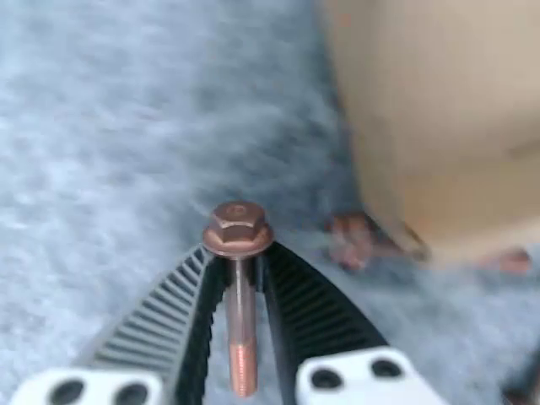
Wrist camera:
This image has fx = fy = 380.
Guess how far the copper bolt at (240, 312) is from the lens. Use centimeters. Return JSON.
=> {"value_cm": 11.9}
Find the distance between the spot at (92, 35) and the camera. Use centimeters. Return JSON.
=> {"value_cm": 11.5}
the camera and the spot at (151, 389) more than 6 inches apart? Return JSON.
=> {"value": false}
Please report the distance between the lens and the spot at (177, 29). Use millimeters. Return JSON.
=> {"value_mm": 115}
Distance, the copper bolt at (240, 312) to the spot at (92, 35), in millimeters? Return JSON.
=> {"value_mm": 96}
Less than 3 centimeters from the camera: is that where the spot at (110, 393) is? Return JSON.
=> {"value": false}
